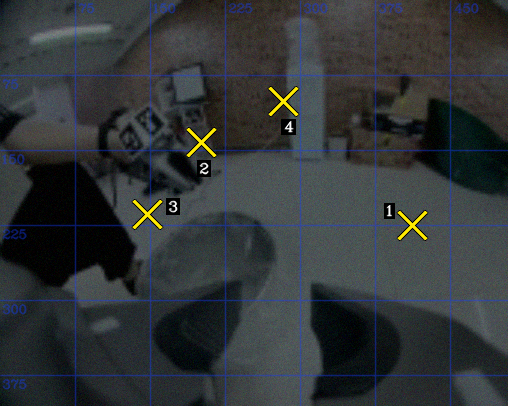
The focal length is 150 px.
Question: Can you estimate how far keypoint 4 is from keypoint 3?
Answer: 173.0 centimetres

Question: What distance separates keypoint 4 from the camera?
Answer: 150.3 centimetres

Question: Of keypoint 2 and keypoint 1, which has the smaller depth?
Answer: keypoint 1

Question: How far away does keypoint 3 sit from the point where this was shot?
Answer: 108.0 centimetres

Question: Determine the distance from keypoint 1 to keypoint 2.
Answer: 231.7 centimetres

